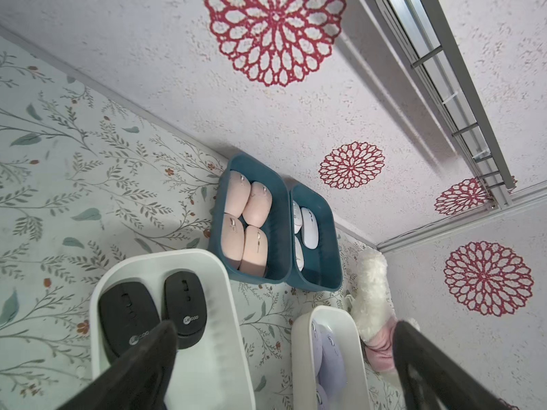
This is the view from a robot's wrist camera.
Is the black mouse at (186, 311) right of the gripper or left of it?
The black mouse at (186, 311)? left.
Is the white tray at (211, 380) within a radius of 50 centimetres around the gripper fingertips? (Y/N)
Y
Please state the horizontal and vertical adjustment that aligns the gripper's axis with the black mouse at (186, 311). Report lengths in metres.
It's 0.142 metres left and 0.184 metres down in the gripper's frame.
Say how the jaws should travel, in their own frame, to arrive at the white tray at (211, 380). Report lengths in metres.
Using the gripper's own axes, the move from the fingertips to the white tray at (211, 380) is 0.110 metres left, 0.277 metres down and 0.125 metres forward.
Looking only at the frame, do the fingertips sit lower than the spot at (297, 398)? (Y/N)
N.
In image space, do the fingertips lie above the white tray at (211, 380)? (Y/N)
Y.
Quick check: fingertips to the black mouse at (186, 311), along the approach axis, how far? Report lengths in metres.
0.161 metres in the pointing direction.
